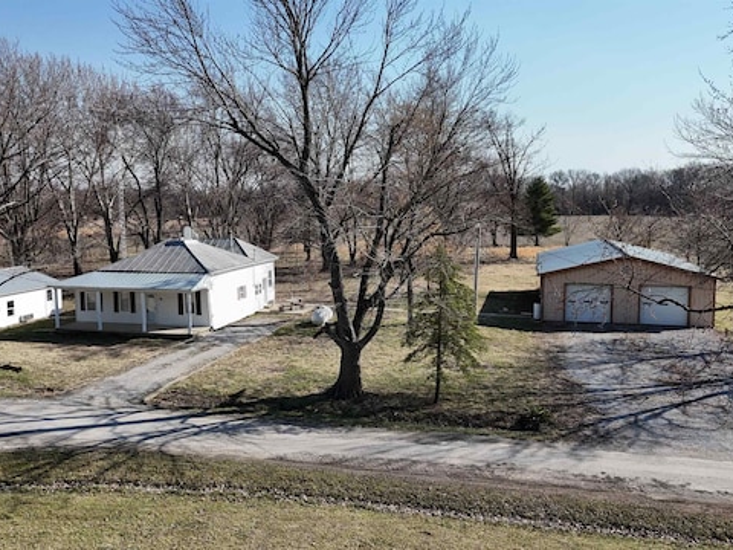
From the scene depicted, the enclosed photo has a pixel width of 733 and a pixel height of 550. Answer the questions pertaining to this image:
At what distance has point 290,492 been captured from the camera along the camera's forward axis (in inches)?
413

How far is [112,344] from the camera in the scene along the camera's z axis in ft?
77.8

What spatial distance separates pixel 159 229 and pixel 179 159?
16.2 feet

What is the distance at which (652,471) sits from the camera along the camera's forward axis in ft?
38.3

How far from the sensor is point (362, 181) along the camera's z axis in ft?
56.1

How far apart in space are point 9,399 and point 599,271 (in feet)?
76.7

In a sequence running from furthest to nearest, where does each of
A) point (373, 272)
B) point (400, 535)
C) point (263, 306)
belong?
point (263, 306) → point (373, 272) → point (400, 535)

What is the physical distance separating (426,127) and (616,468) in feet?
28.6

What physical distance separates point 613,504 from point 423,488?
2923mm

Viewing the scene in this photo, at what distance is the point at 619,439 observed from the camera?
13.5 m

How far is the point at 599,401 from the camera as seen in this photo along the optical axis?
16.4 meters

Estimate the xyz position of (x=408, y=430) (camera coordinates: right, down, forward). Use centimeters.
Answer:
(92, 341, 1407)

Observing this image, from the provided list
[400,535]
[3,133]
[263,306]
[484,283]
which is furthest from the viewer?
[484,283]

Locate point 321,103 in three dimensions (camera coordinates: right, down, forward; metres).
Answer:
(-1.14, -4.32, 15.98)

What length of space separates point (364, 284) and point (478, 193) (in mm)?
10066

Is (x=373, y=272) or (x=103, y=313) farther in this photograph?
(x=103, y=313)

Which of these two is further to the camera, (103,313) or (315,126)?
(103,313)

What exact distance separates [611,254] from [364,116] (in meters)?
16.1

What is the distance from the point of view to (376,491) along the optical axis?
34.5ft

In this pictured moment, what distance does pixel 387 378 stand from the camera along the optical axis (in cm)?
1886

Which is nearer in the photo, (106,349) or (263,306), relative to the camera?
(106,349)

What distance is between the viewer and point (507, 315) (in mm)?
30385

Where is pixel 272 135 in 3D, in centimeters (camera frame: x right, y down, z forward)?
(-224, -332, 1505)
